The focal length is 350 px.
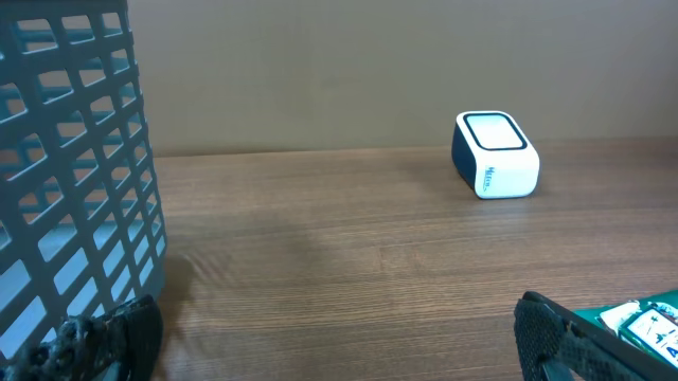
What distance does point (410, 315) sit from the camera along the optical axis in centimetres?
30.3

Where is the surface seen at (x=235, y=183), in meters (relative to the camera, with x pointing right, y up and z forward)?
(-0.160, 0.012, 0.520)

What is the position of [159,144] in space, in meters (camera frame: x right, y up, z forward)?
(-0.326, 0.084, 0.613)

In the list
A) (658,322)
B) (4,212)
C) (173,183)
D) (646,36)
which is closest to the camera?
(4,212)

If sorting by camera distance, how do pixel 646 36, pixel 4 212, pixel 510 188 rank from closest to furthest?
pixel 4 212 → pixel 510 188 → pixel 646 36

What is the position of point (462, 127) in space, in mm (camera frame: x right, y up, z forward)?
(175, 93, 497)

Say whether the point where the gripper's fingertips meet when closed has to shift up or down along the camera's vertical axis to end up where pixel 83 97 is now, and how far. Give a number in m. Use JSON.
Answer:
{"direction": "up", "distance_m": 0.089}

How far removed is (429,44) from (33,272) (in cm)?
56.0

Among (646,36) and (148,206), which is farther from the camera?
(646,36)

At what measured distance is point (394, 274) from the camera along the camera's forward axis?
0.348 meters

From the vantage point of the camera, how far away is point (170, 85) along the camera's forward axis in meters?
0.560

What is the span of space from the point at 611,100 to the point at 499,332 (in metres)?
0.570

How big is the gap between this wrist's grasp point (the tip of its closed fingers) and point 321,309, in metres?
0.227

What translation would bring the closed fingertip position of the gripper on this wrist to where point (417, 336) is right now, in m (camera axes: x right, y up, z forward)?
(0.064, -0.086, 0.189)

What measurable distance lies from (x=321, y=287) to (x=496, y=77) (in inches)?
18.83

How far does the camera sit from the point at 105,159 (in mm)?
228

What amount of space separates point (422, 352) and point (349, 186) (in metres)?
0.276

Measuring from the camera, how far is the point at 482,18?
53.8 centimetres

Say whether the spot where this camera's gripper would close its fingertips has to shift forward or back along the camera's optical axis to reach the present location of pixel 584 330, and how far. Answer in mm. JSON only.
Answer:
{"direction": "back", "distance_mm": 23}

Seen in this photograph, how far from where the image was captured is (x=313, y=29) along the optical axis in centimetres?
53.1

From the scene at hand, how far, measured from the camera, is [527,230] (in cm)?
40.9

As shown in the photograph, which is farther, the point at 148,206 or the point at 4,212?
the point at 148,206

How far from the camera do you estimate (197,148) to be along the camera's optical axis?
0.621m

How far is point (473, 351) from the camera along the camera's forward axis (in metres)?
0.271

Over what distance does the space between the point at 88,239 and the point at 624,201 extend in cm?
59.4

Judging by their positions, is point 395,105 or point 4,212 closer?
point 4,212

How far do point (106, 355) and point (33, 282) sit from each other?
0.125 metres
